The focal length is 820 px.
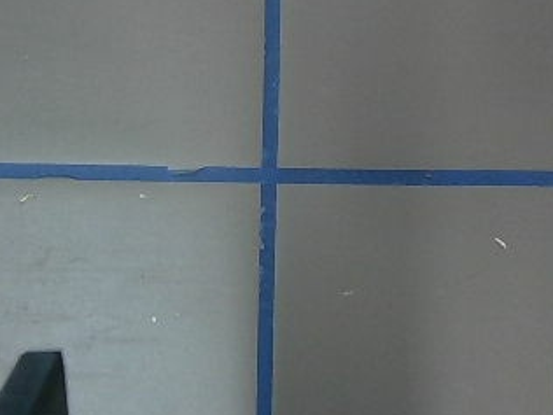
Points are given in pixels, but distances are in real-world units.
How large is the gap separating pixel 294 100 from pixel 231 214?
82mm

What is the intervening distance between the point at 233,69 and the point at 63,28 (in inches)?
4.30

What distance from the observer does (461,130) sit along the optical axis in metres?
0.520

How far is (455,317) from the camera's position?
20.75 inches

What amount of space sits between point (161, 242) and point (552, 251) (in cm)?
24.8

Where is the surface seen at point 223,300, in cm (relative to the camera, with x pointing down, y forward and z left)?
(5.8, 52.0, 3.4)

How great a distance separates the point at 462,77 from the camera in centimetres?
51.8

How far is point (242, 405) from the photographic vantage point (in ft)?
1.723

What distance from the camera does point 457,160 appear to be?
0.521 m

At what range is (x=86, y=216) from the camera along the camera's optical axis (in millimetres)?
513

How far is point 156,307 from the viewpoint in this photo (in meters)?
0.519

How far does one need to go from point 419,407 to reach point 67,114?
29.0cm

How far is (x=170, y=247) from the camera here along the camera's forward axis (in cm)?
51.6

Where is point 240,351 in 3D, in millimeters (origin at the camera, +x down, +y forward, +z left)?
(91, 523, 23)

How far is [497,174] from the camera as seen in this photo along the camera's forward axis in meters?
0.523

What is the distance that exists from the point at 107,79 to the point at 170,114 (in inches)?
1.78

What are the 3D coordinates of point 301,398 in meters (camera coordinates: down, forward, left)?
(0.121, 0.526, -0.016)

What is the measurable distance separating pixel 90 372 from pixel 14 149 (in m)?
0.148
